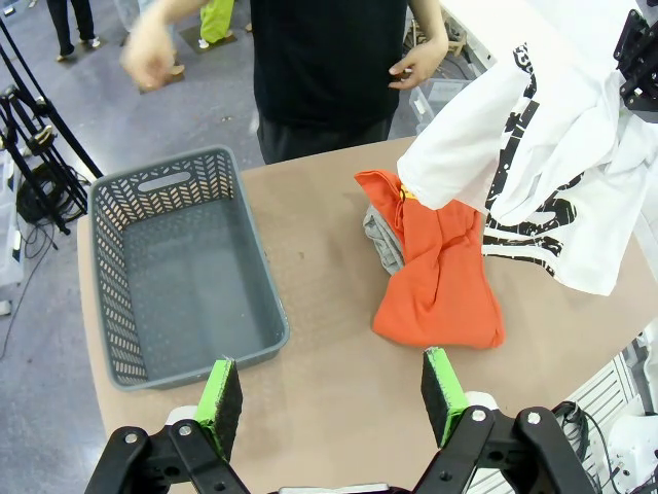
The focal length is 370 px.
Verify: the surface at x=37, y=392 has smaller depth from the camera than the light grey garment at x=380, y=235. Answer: no
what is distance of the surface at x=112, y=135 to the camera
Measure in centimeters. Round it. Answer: 172 centimeters
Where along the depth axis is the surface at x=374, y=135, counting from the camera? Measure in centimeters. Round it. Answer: 91 centimeters
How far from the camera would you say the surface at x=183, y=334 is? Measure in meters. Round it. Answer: 0.51 meters
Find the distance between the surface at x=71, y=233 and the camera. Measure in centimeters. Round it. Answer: 145 centimeters
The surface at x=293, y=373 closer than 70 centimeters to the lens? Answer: yes
